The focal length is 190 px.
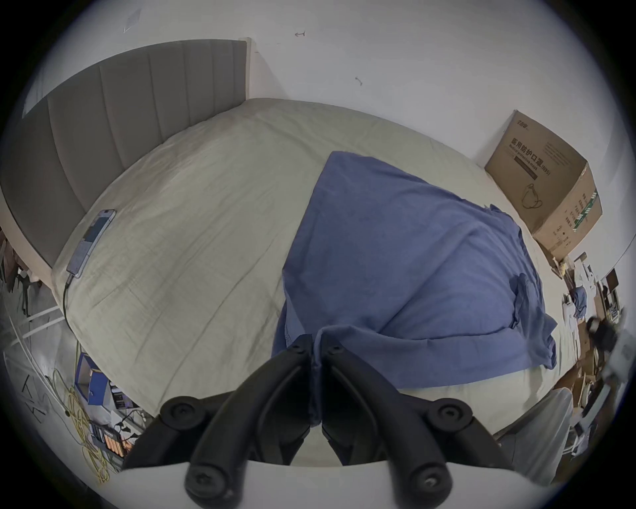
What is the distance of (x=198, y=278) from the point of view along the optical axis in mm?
184

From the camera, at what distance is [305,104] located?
706mm

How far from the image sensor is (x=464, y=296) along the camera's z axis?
0.219 meters

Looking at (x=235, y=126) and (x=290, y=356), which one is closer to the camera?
(x=290, y=356)

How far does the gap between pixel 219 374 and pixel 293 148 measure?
0.427 metres

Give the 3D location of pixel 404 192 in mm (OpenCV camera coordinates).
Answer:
(175, -128, 343)

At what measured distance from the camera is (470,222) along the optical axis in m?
0.332

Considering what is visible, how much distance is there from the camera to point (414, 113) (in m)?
0.732

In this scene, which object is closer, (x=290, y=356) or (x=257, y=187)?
(x=290, y=356)

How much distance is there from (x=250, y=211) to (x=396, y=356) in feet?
0.836

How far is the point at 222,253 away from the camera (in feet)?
0.678

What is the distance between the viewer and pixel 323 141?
0.426 m

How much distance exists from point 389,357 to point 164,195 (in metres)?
0.411

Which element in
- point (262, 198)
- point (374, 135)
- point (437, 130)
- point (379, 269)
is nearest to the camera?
point (379, 269)

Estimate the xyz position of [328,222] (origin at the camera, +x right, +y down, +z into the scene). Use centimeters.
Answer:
(1.4, -4.5, 25.7)

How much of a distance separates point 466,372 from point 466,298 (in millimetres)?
109

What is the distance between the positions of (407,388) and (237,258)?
0.233m

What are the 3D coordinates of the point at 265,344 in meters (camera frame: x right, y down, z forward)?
(-0.049, 0.083, 0.159)

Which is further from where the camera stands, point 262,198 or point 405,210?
point 405,210

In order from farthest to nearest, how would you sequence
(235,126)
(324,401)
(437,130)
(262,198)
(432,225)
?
(437,130) > (235,126) > (432,225) > (262,198) > (324,401)

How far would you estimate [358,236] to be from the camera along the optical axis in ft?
0.829

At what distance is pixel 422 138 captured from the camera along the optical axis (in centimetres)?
71.5

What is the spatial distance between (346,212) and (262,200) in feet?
0.421
